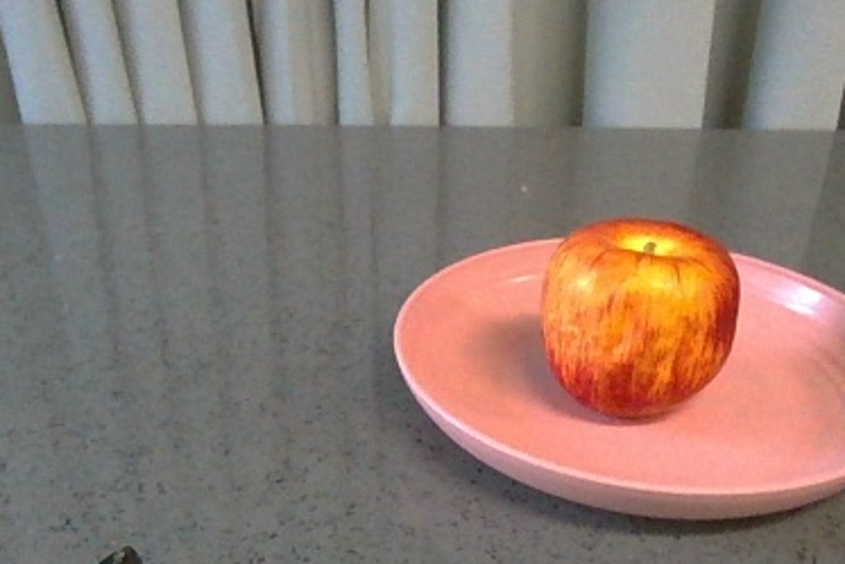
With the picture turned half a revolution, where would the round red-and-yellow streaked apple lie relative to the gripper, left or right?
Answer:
Left
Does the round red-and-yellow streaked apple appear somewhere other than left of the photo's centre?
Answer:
Yes
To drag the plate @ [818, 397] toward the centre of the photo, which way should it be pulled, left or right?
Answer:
Left
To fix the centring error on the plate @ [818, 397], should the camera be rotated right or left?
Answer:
Right
